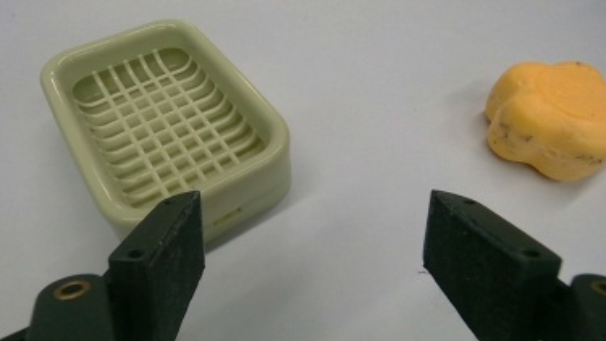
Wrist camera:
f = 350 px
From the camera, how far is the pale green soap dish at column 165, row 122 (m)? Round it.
That's 0.17 m.
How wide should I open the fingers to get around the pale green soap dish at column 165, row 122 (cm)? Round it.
Something like 8 cm.
